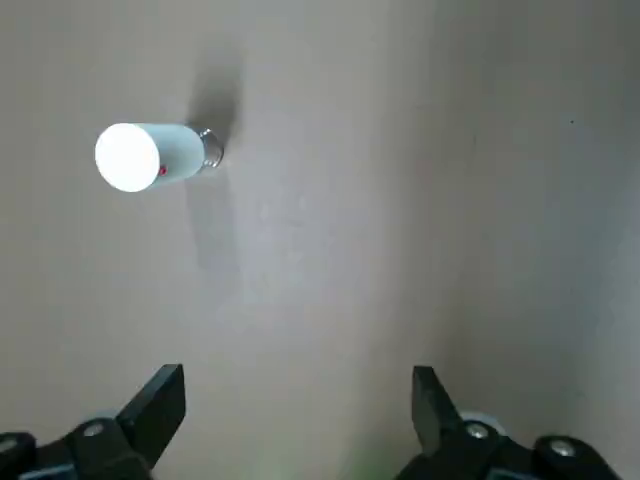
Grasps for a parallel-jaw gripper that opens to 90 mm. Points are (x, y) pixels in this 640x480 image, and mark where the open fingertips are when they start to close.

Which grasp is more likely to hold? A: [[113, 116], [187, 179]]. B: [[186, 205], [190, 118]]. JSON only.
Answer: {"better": "A", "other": "slips"}

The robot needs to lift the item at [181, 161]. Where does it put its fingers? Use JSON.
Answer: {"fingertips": [[135, 113], [153, 198]]}

